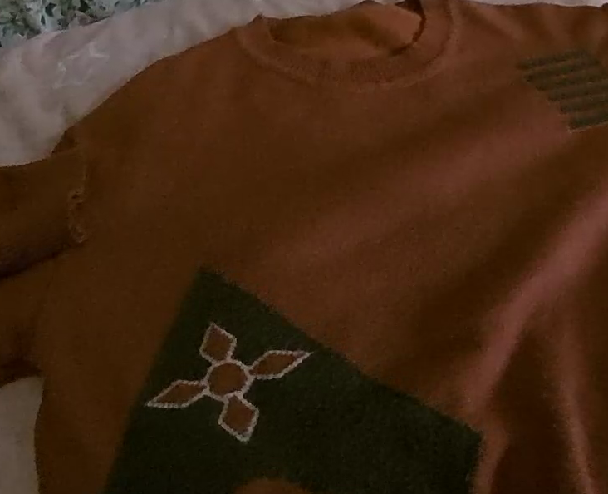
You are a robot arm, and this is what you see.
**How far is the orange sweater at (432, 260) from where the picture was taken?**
25.4 cm

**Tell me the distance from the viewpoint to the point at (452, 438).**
19.2 cm

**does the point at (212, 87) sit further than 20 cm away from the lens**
yes

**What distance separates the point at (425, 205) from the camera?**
27.8 cm

